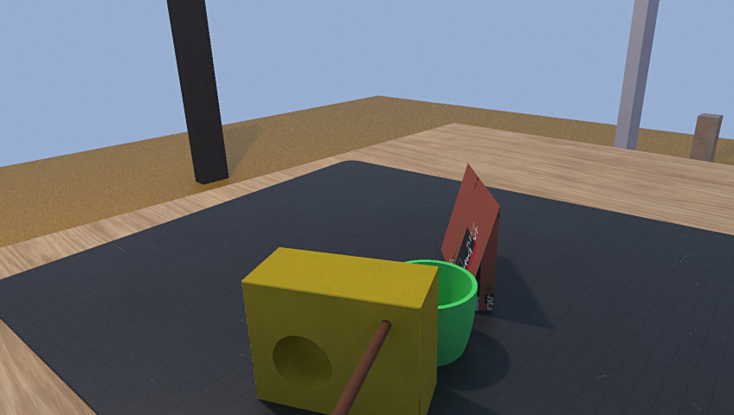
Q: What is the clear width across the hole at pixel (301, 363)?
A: around 1.2in
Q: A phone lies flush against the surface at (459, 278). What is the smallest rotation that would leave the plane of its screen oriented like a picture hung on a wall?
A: around 2 deg
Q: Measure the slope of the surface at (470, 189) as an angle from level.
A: around 75 deg
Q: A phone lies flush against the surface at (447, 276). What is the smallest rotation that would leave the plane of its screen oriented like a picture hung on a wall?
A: around 2 deg
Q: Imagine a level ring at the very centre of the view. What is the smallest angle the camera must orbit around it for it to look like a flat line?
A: around 21 deg
